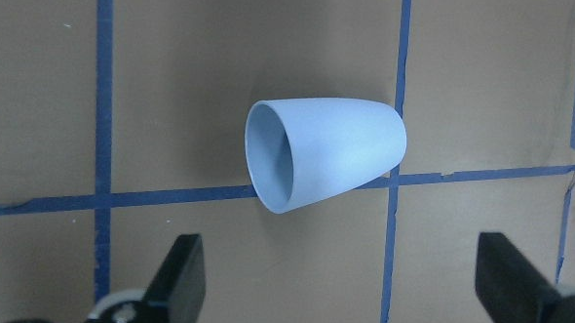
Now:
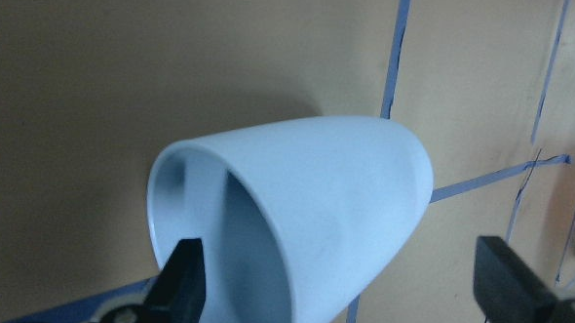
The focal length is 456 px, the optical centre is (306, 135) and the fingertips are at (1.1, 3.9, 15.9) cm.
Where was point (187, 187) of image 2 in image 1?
[264, 128]
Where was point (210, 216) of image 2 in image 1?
[274, 143]
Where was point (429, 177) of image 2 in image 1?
[396, 141]
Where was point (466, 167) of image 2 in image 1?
[490, 158]
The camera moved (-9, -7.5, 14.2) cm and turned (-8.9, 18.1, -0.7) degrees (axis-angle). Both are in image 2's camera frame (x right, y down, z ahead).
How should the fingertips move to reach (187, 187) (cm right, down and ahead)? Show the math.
In image 1: (264, 128)
Lens distortion: small
With the camera's turn undone = (264, 128) rotated by (8.9, -18.1, 0.7) degrees = (107, 51)
Shift in y = 51 - 187 = -136 px
Pixels from centre = 51 - 135 = -84 px
Depth = (focal length * move down - pixels from centre * move ahead) / shift = (456 * (-7.5) - (-84) * 14.2) / (-136) = (-3420 - (-1192.8)) / (-136) = -2227.2 / (-136) = 16.4 cm
Right of the camera = (x - centre x) * depth / focal length = (187 - 306) * 16.4 / 456 = -4.3 cm
Down from the camera = (y - centre y) * depth / focal length = (187 - 135) * 16.4 / 456 = 1.9 cm
Offset = (right, down, depth) - fingertips = (-4.3, 1.9, 16.4) - (1.1, 3.9, 15.9) = (-5.4, -2.0, 0.5) cm
Between the fingers? no
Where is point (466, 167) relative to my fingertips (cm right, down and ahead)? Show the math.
In image 1: (490, 158)
Lens distortion: small
With the camera's turn undone = (490, 158) rotated by (8.9, -18.1, 0.7) degrees = (337, 89)
Shift in x = 337 - 466 = -129 px
Pixels from centre = 337 - 306 = 31 px
Depth = (focal length * move right - pixels from centre * move ahead) / shift = (456 * (-9) - 31 * 14.2) / (-129) = (-4104 - 440.2) / (-129) = -4544.2 / (-129) = 35.2 cm
Right of the camera = (x - centre x) * depth / focal length = (466 - 306) * 35.2 / 456 = 12.4 cm
Down from the camera = (y - centre y) * depth / focal length = (167 - 135) * 35.2 / 456 = 2.5 cm
Offset = (right, down, depth) - fingertips = (12.4, 2.5, 35.2) - (1.1, 3.9, 15.9) = (11.3, -1.4, 19.3) cm
Between the fingers? no
